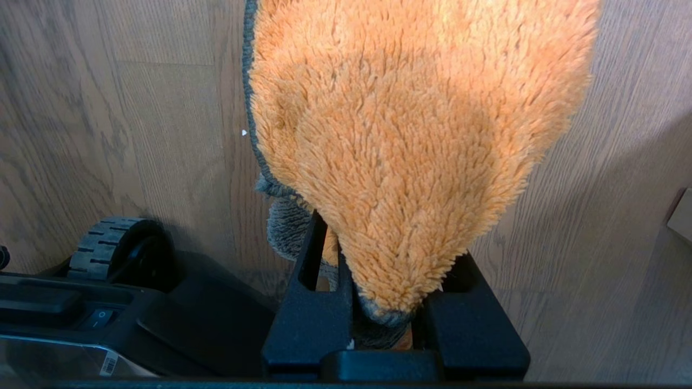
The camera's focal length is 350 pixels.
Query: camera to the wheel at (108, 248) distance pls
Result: About 42.8 cm.
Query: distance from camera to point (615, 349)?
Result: It's 55.3 cm away.
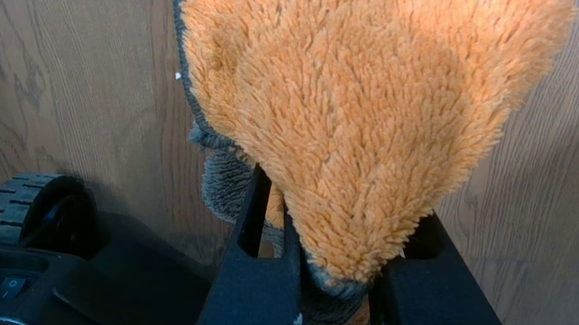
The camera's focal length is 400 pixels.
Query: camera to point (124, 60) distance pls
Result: About 45.1 cm.
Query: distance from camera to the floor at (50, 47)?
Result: It's 45.3 cm away.
